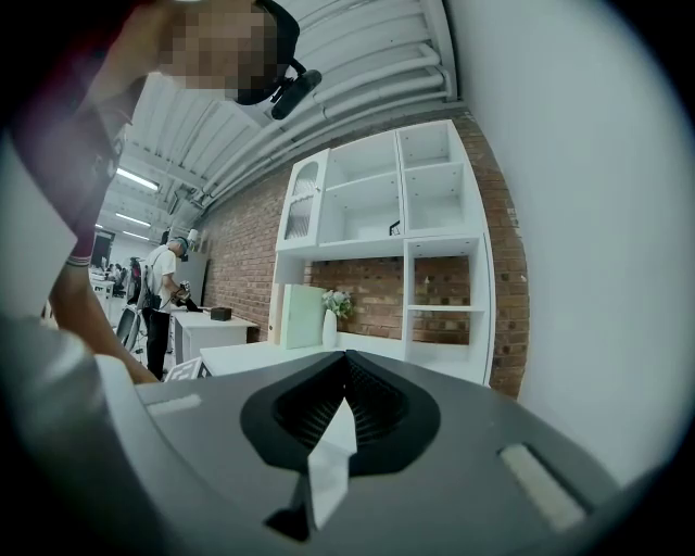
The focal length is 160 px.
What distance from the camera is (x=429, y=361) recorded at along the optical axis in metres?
0.618

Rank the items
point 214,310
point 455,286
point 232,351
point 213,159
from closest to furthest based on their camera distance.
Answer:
point 232,351 → point 455,286 → point 214,310 → point 213,159

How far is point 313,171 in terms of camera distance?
0.890 metres

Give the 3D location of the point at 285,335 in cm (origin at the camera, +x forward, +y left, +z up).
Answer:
(74.5, 30.9, -29.4)

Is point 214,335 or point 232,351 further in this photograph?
point 214,335

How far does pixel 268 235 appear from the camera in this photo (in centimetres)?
148.5

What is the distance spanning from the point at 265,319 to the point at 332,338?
780mm

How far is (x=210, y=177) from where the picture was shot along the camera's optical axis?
2193 millimetres

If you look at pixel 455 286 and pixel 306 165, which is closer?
pixel 455 286

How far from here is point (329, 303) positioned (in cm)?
87.1

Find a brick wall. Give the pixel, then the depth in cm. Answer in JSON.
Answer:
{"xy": [380, 281], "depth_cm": 92.1}

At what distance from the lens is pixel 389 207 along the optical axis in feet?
2.952

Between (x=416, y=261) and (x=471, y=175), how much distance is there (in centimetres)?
48.5

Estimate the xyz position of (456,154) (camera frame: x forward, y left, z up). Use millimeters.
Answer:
(592, -512, 569)

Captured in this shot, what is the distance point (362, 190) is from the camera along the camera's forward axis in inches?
31.63

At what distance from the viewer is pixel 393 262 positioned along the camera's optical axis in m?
0.904

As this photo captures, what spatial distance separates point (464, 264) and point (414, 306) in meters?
0.438

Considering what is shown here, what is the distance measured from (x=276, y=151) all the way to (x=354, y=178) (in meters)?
1.191
